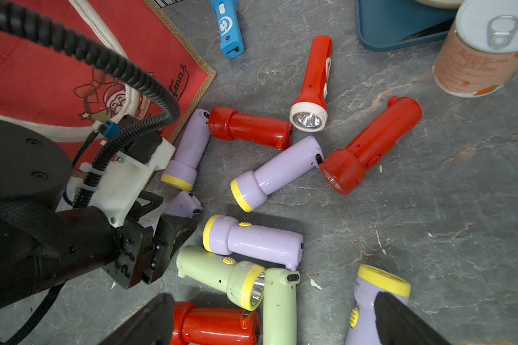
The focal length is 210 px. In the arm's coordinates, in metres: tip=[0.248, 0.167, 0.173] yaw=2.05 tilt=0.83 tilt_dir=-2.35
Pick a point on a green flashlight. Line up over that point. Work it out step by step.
Green flashlight: pixel (278, 319)
Spot straight below the gripper: (321, 275)
Error right in the image: about -0.043 m
Error up in the image: about -0.039 m
Image right, in the arm's axes = (cos(yaw), sin(yaw)) = (cos(2.05), sin(2.05)) = (-0.461, 0.887)
Image up, in the arm's axes = (-sin(yaw), cos(yaw)) = (-0.887, -0.461)
Move = error right * image right + error up * image up = -0.043 * (-0.461, 0.887) + (-0.039) * (-0.887, -0.461) = (0.054, -0.020) m
New position = tip + move = (0.248, 0.167) + (0.054, -0.020) = (0.302, 0.147) m
Distance to move = sqrt(0.054^2 + (-0.020)^2) = 0.058 m
Lined up before the move (within 0.02 m)? 0.058 >= 0.02, so no
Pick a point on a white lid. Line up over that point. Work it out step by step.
White lid: pixel (486, 48)
Spot straight below the gripper: (321, 275)
Error right in the image: about 0.168 m
Error up in the image: about 0.190 m
Image right, in the arm's axes = (cos(yaw), sin(yaw)) = (cos(2.05), sin(2.05)) = (-0.461, 0.887)
Image up, in the arm's axes = (-sin(yaw), cos(yaw)) = (-0.887, -0.461)
Move = error right * image right + error up * image up = 0.168 * (-0.461, 0.887) + 0.190 * (-0.887, -0.461) = (-0.246, 0.061) m
New position = tip + move = (0.248, 0.167) + (-0.246, 0.061) = (0.002, 0.228) m
Distance to move = sqrt((-0.246)^2 + 0.061^2) = 0.253 m
Lined up before the move (within 0.02 m)? 0.253 >= 0.02, so no
